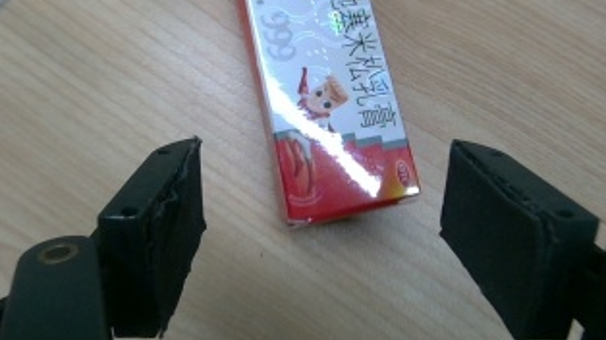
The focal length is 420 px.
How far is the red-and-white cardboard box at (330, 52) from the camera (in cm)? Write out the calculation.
Physical size ≈ 4.1 cm
Opposite edges: (253, 70), (381, 41)
Size in the image = √((381 - 253)² + (70 - 41)²) = 131 px
Depth = focal length · physical size / size in the image = 420 · 4.1 / 131 = 13.1 cm
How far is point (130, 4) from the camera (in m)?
0.158
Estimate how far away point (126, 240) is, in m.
0.066
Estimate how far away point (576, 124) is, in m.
0.154
